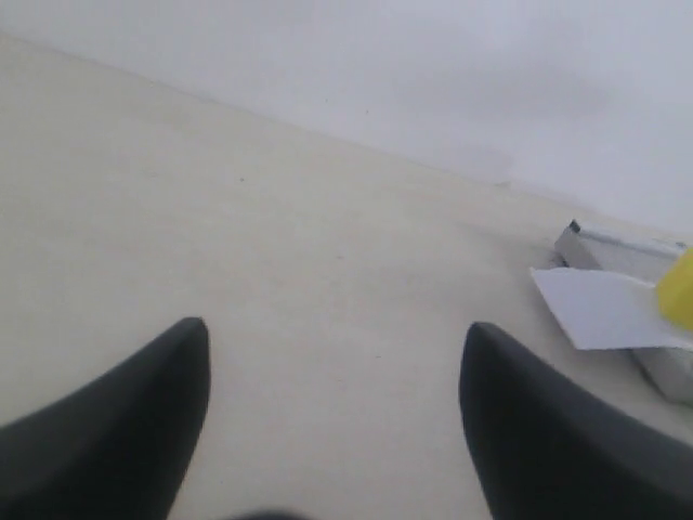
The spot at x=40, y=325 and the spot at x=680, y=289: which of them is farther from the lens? The spot at x=680, y=289
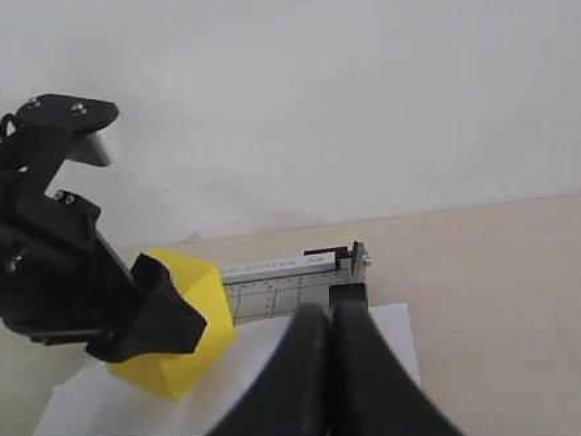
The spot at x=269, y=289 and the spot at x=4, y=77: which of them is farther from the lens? The spot at x=4, y=77
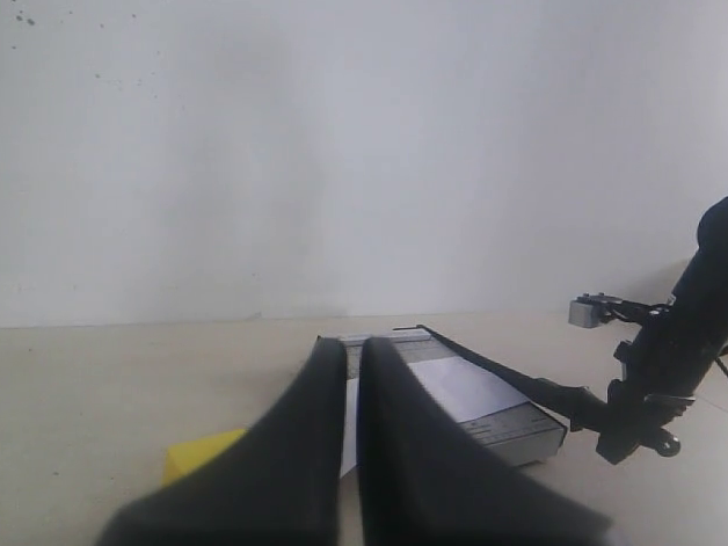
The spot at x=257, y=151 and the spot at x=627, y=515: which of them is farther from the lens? The spot at x=257, y=151
